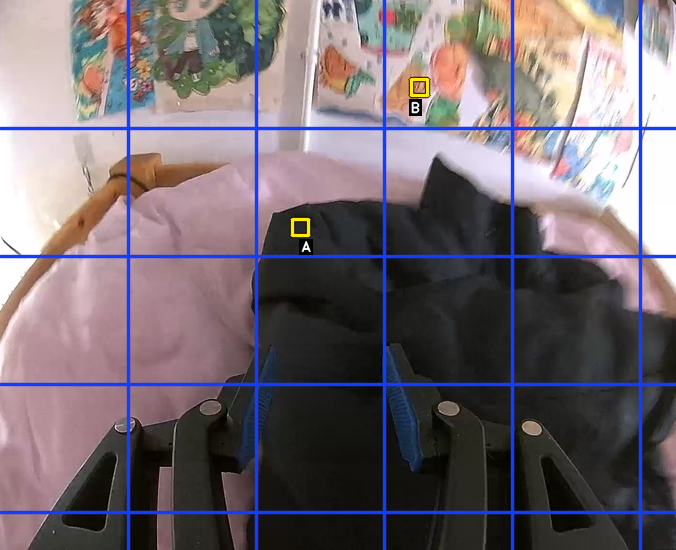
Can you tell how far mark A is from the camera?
The depth is 240 mm.
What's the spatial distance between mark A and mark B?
Just about 378 mm.
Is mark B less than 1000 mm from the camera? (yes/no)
yes
